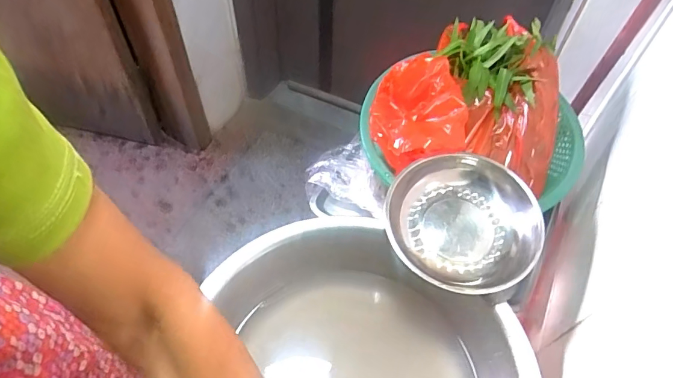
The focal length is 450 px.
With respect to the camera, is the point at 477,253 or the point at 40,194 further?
the point at 477,253

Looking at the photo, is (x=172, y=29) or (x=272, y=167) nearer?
(x=172, y=29)

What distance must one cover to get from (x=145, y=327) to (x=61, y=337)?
23.1cm

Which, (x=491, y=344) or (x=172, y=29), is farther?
(x=172, y=29)

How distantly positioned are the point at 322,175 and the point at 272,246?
0.712ft

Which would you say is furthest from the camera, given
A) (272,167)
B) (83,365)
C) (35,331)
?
(272,167)

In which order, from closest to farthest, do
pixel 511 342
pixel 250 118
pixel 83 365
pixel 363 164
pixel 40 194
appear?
pixel 40 194, pixel 83 365, pixel 511 342, pixel 363 164, pixel 250 118

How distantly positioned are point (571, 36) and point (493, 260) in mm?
580

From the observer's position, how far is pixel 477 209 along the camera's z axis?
2.104 feet

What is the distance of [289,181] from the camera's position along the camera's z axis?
1.501m

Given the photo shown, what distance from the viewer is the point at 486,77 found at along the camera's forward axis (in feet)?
2.417

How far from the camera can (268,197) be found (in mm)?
1492

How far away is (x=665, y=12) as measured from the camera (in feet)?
2.396

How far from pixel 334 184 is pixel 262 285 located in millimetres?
230

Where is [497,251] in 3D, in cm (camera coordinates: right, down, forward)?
(21.9, 8.5, 60.5)

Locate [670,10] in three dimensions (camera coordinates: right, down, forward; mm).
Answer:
(545, -291, 726)

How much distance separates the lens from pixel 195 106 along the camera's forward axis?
1487mm

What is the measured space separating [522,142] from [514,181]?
11.9cm

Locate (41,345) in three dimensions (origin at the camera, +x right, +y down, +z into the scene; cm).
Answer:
(-26.7, 14.1, 40.4)

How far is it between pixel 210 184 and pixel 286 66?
23.31 inches

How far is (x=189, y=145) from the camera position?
156.8 centimetres

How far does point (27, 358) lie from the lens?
38.3 centimetres

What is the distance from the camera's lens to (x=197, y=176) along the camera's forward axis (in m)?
1.503
